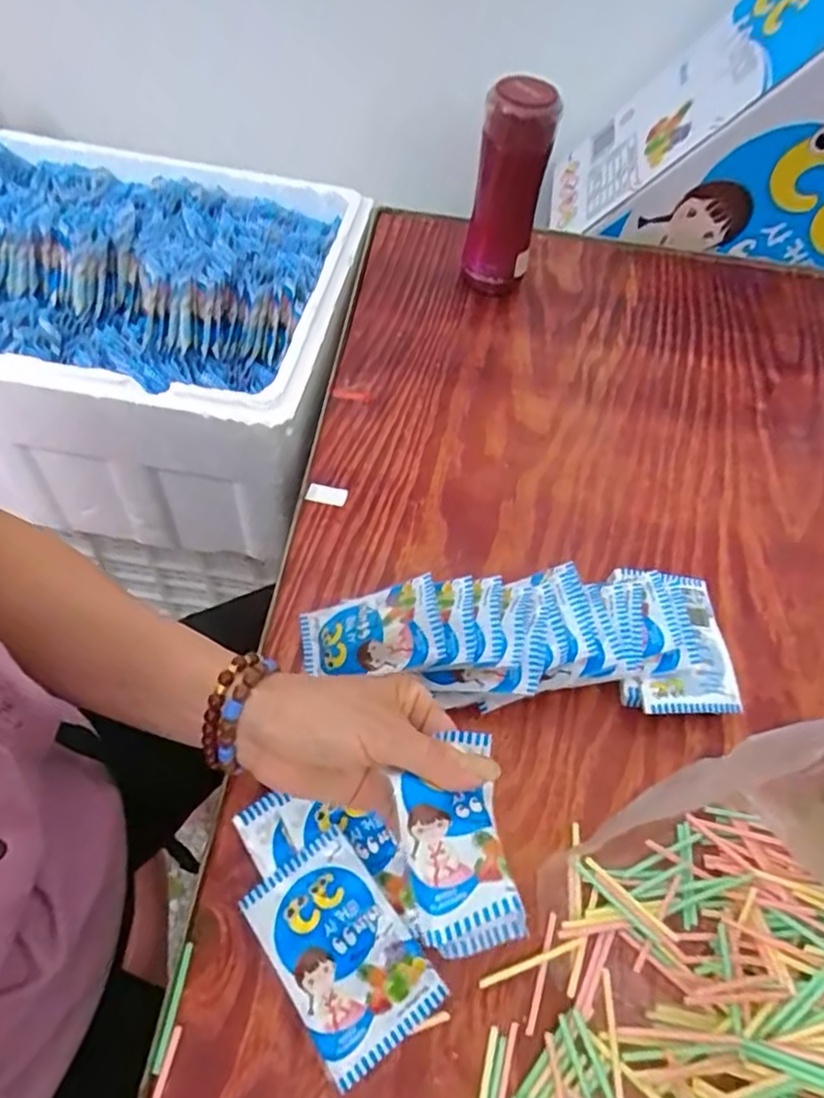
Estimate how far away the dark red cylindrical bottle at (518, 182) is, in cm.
65.2
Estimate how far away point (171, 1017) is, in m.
0.348
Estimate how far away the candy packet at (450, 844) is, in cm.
30.8
